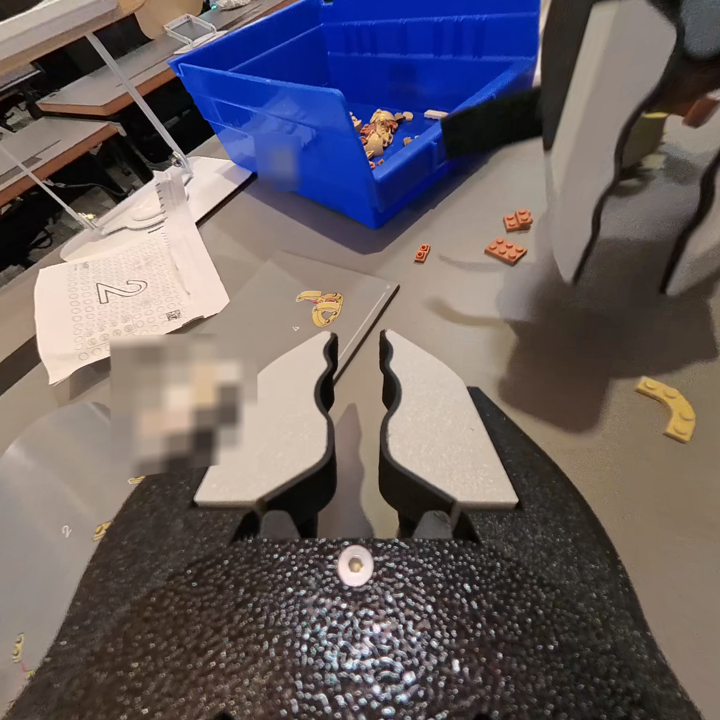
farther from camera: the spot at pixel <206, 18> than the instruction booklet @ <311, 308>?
yes

